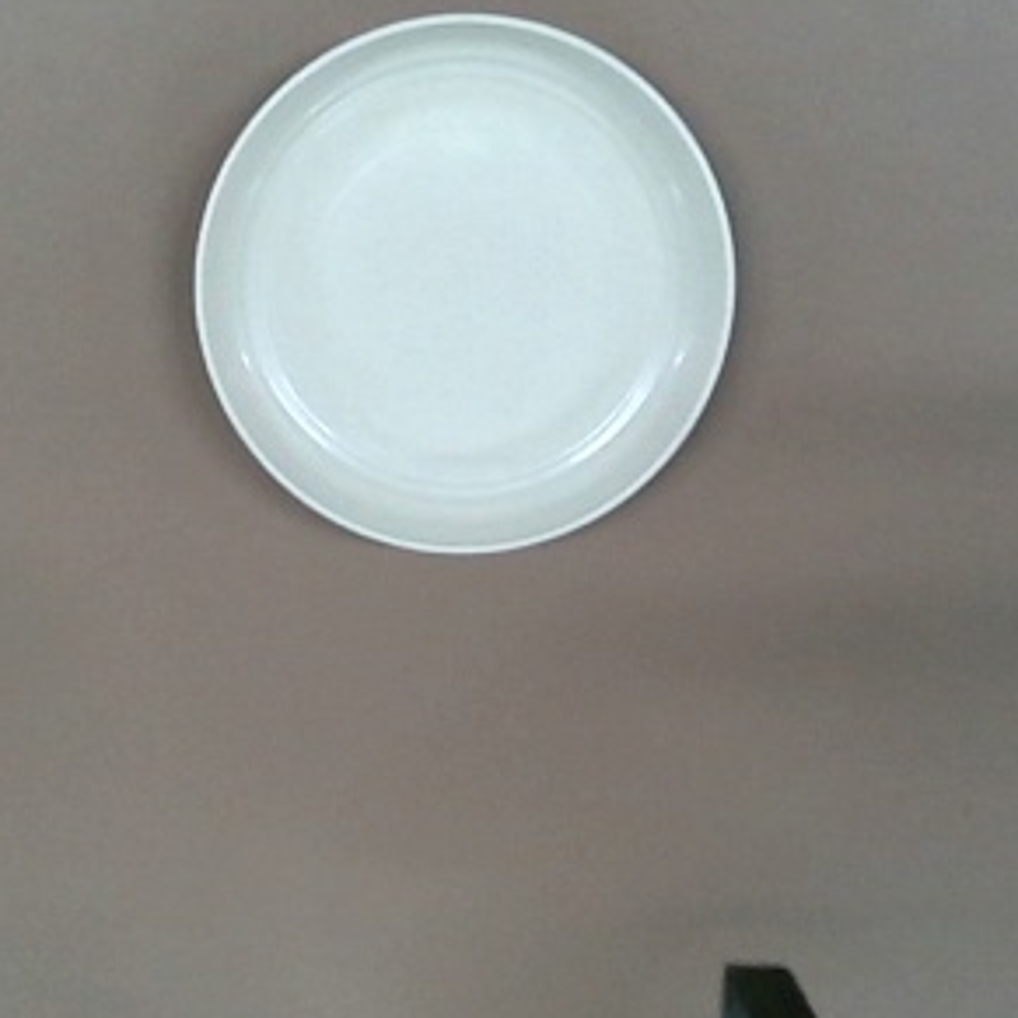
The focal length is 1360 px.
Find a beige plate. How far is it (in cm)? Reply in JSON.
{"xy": [467, 288], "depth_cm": 51.7}
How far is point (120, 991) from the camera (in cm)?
61.9
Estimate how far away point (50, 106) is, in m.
0.501
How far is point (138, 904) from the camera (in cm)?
60.5
